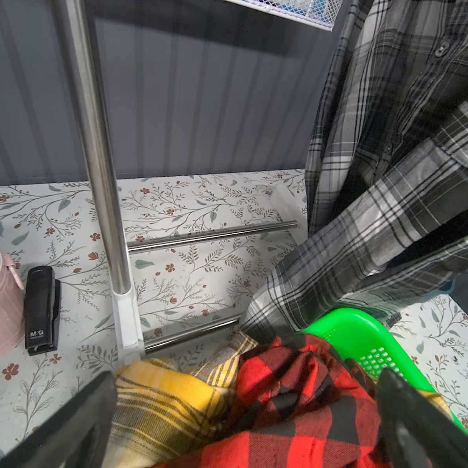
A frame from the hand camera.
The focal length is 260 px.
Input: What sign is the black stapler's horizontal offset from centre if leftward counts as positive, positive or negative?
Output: positive
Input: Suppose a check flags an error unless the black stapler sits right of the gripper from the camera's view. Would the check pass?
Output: no
